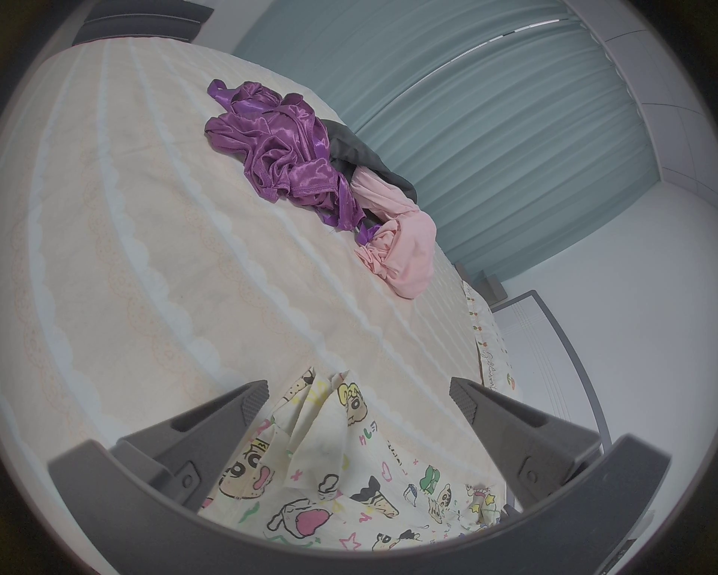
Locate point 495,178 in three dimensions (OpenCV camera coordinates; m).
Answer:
(0.960, -0.762, 1.062)

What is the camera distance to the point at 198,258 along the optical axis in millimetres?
124

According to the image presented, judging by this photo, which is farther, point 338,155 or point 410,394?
point 338,155

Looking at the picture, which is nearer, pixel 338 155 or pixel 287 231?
pixel 287 231

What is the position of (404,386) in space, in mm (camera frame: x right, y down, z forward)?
(64, 136, 244)

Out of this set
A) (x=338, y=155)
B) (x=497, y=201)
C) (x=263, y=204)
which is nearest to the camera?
(x=263, y=204)

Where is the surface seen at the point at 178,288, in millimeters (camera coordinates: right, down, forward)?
(-125, 0, 105)

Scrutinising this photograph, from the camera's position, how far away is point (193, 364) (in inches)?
3.72

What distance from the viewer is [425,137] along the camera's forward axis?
3.501ft

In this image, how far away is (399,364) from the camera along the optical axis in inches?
10.16

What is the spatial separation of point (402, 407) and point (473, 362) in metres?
0.51

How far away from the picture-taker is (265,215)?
19.7 centimetres

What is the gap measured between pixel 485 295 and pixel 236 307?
161.9cm

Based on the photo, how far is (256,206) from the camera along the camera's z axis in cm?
19.3

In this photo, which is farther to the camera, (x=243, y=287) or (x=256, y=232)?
(x=256, y=232)

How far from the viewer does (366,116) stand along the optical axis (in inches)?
42.44

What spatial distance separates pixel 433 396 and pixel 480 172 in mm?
1448

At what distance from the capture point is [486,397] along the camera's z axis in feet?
0.20

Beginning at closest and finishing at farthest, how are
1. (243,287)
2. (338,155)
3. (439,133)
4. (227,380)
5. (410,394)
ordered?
1. (227,380)
2. (243,287)
3. (410,394)
4. (338,155)
5. (439,133)

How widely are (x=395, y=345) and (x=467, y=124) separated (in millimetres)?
1493

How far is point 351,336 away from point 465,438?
363 mm

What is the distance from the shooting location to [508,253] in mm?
1313

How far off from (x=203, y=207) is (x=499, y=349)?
94.7 centimetres
